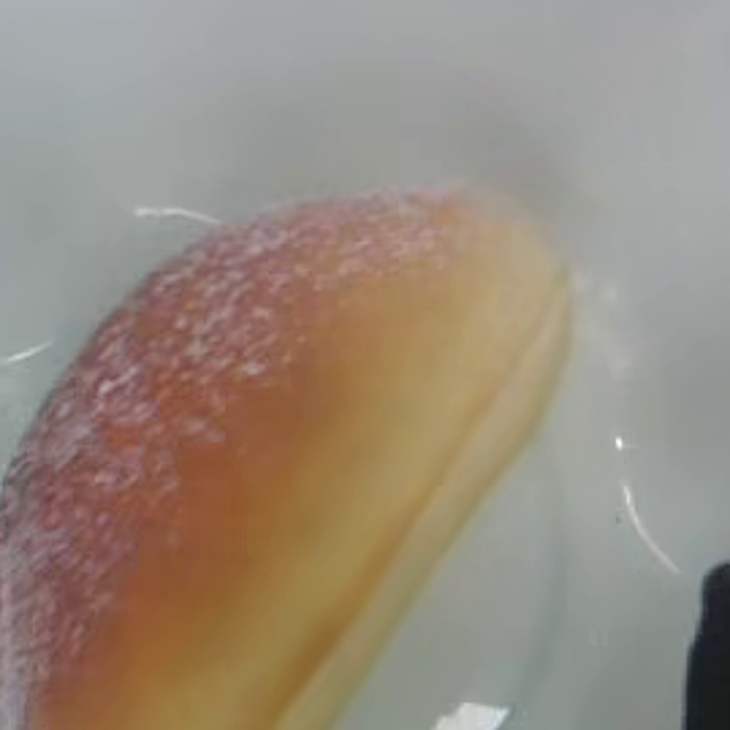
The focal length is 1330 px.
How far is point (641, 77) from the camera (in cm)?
20.6
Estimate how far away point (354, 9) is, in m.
0.208
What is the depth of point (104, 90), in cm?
20.8
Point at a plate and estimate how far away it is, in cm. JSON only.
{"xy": [126, 36], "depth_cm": 20.3}
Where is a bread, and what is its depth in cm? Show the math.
Position in the image: (242, 484)
Opposite edges: (64, 378), (404, 612)
Apparent span = √((404 − 64)² + (612 − 378)²) = 413 px
Actual span ≈ 5.5 cm
Depth = focal length × actual span / apparent span = 1330 × 5.5 / 413 = 17.7 cm
